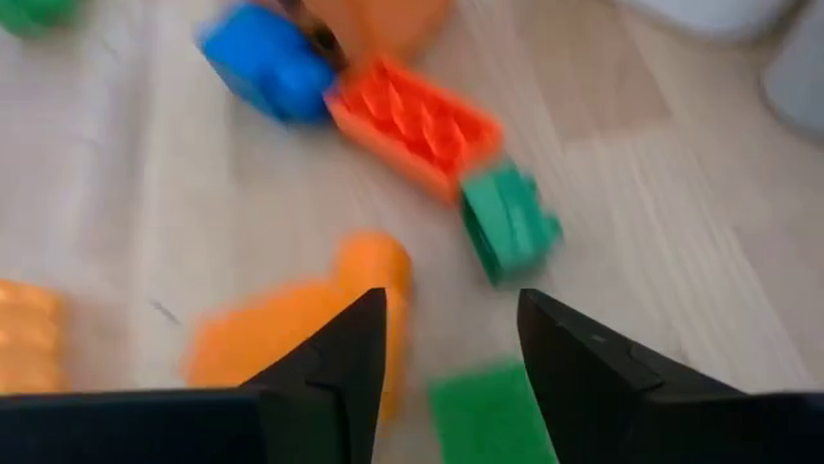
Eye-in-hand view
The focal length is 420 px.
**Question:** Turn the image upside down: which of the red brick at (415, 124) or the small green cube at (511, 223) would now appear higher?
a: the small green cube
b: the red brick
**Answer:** a

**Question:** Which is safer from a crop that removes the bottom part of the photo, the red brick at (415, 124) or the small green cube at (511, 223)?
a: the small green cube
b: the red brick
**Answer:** b

